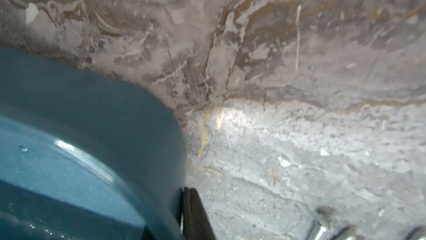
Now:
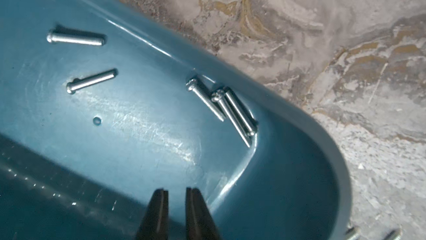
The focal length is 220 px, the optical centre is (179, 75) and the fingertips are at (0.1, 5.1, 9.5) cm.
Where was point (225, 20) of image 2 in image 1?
[81, 27]
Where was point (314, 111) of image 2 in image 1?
[225, 98]
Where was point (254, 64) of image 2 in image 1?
[132, 63]
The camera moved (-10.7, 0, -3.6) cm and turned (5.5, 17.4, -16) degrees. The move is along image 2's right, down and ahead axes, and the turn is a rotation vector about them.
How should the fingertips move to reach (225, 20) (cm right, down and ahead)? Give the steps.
Same point in image 1: (81, 27)
Lens distortion: small
Without the rotation = (81, 27) rotated by (-5.5, -17.4, 16) degrees = (9, 2)
Parallax in x = 9 - 225 = -216 px
Pixels from centre = 9 - 179 = -170 px
Depth = (focal length * move right - pixels from centre * move ahead) / parallax = (220 * (-10.7) - (-170) * (-3.6)) / (-216) = (-2354 - 612) / (-216) = -2966 / (-216) = 13.7 cm
Right of the camera ~ 2.9 cm
Down from the camera ~ -3.2 cm
Offset = (right, down, depth) - fingertips = (2.9, -3.2, 13.7) - (0.1, 5.1, 9.5) = (2.8, -8.3, 4.2) cm
Between the fingers? no
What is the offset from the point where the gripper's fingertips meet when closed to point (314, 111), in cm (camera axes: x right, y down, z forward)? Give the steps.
Same point in image 1: (225, 98)
Lens distortion: small
Without the rotation = (225, 98) rotated by (-5.5, -17.4, 16) degrees = (147, 122)
Parallax in x = 147 - 314 = -167 px
Pixels from centre = 147 - 179 = -32 px
Depth = (focal length * move right - pixels from centre * move ahead) / parallax = (220 * (-10.7) - (-32) * (-3.6)) / (-167) = (-2354 - 115.2) / (-167) = -2469.2 / (-167) = 14.8 cm
Right of the camera = (x - centre x) * depth / focal length = (314 - 179) * 14.8 / 220 = 9.1 cm
Down from the camera = (y - centre y) * depth / focal length = (111 - 75) * 14.8 / 220 = 2.4 cm
Offset = (right, down, depth) - fingertips = (9.1, 2.4, 14.8) - (0.1, 5.1, 9.5) = (9.0, -2.7, 5.3) cm
Between the fingers? no
